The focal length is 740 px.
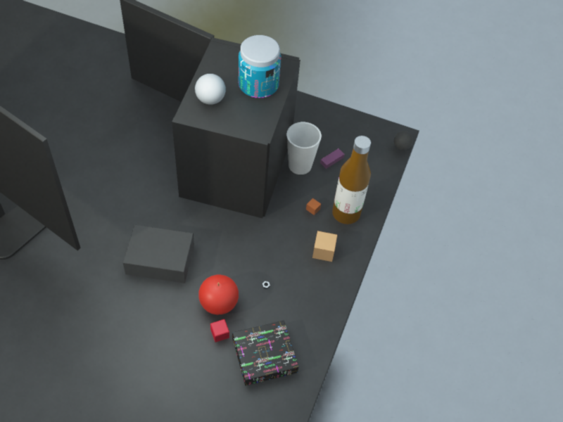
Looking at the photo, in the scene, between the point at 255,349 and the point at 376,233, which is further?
the point at 376,233

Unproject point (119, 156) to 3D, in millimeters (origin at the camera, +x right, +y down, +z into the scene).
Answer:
(-352, -119, 1610)

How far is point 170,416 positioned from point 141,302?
23.3cm

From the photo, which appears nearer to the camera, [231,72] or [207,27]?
[231,72]

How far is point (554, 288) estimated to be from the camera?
2.292 metres

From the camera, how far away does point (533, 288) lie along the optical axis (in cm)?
228.8

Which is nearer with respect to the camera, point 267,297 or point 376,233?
point 267,297

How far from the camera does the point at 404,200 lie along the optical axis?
8.042ft

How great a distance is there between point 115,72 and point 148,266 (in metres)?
0.572

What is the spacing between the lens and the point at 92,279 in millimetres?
1434

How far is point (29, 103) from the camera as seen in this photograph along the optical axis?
1.681 meters

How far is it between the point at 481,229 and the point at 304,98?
0.950 meters

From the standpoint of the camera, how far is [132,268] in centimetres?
142.0

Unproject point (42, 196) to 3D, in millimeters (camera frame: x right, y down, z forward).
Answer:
(-413, -25, 1275)

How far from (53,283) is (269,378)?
457mm

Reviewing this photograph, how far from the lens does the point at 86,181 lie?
5.142ft

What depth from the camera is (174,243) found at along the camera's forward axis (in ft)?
4.719
